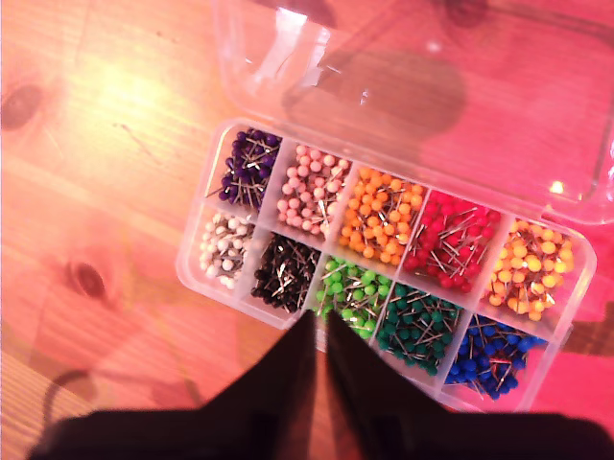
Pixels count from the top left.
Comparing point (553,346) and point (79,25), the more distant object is point (79,25).
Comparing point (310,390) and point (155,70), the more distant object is point (155,70).
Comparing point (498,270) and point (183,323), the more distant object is point (183,323).
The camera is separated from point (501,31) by 14.0 cm.
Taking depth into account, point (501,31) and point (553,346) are 10.0 cm apart.
